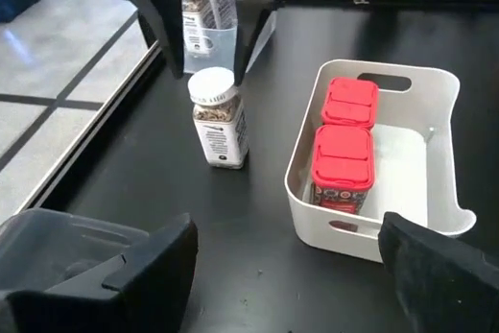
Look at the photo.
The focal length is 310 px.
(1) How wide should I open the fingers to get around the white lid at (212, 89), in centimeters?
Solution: 4.2
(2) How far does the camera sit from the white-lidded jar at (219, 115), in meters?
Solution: 0.301
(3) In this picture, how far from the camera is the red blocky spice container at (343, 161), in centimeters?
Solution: 24.8
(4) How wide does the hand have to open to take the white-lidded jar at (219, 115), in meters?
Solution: 0.051
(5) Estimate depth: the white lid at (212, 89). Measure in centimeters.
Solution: 28.3
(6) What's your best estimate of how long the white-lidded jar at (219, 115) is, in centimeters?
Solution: 11.2
